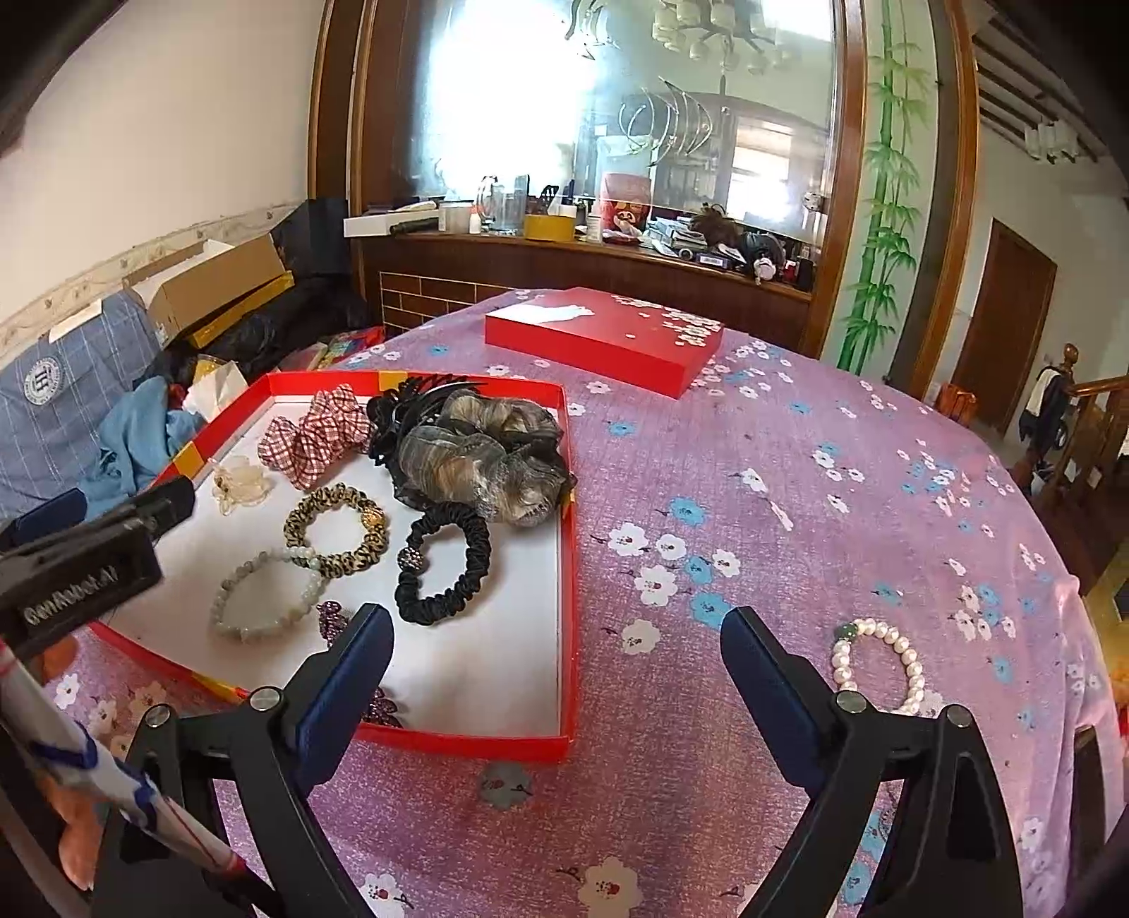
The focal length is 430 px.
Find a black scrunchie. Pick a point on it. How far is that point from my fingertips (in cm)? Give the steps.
Where the fingertips would meet: pixel (560, 607), depth ≈ 12.9 cm
Black scrunchie: pixel (417, 610), depth ≈ 17.6 cm
Ahead = object depth - fingertip depth = 17.6 - 12.9 = 4.7 cm
Right of the fingertips ≈ -6.1 cm
Down from the fingertips ≈ 1.6 cm
Total distance = sqrt(ahead^2 + right^2 + down^2) = sqrt(4.7^2 + (-6.1)^2 + 1.6^2) = 7.9 cm
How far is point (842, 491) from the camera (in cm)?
30.6
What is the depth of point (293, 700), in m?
0.064
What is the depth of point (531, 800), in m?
0.128
